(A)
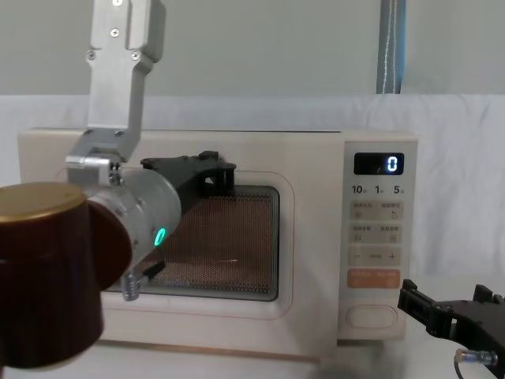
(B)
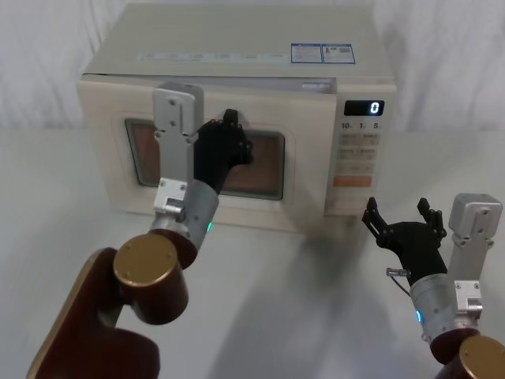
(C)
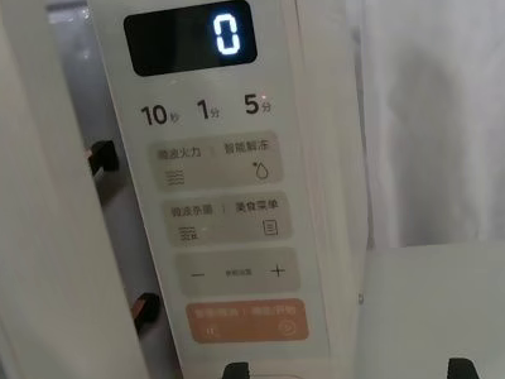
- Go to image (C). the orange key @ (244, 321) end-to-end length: 5.7cm
